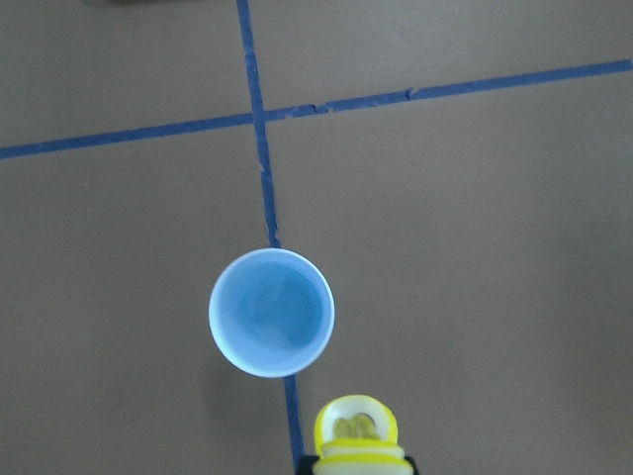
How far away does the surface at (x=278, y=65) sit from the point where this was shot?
~39.4 centimeters

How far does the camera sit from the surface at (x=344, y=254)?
~36.8 centimeters

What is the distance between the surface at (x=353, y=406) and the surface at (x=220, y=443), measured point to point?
~22.5 centimeters

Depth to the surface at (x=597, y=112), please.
~38.2 centimeters

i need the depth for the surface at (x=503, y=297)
~36.0 centimeters

